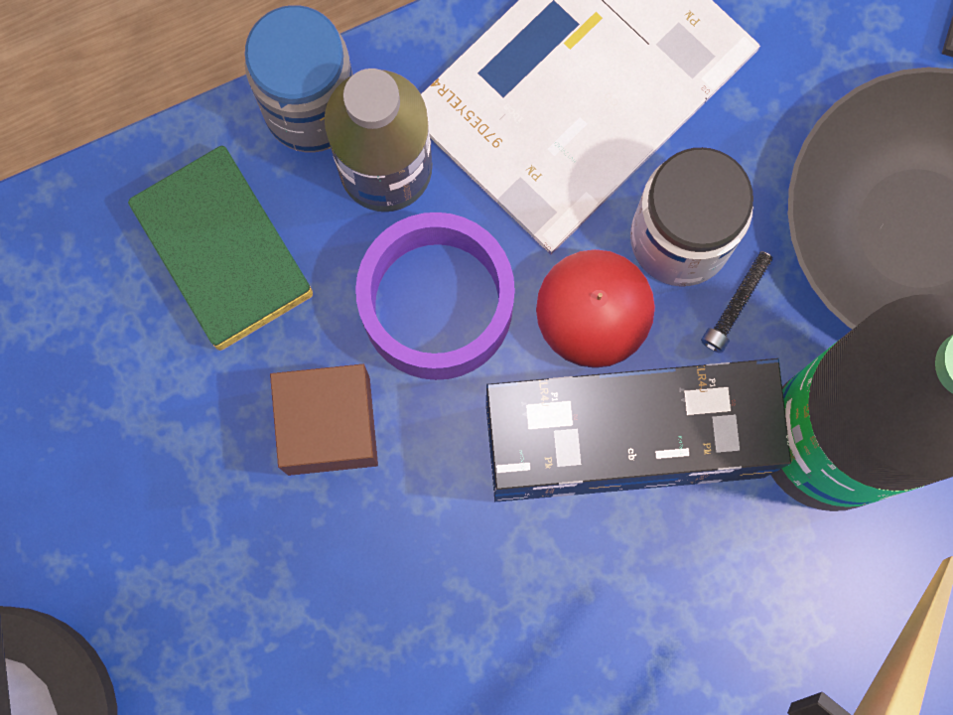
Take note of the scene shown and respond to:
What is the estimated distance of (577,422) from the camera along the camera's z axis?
3.118 feet

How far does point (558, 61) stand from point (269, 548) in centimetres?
35.0

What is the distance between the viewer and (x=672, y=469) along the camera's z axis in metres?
0.946

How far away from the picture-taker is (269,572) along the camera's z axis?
103.2 cm

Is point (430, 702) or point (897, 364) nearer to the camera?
point (897, 364)

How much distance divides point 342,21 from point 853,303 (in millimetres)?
1098

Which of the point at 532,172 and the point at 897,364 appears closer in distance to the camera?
the point at 897,364

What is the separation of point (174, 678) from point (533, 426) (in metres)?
0.271

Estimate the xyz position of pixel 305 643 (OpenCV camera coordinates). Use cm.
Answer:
(-10.2, 17.0, 102.5)

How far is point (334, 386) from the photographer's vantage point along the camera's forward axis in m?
0.994

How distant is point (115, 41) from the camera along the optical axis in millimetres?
1997

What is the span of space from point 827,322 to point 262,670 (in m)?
0.403

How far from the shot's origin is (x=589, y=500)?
1.038 meters

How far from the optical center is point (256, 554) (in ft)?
3.391

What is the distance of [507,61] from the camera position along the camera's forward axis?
3.515 feet

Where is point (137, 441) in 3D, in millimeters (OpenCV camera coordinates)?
(-206, 51, 1044)

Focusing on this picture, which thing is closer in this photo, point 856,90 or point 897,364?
point 897,364
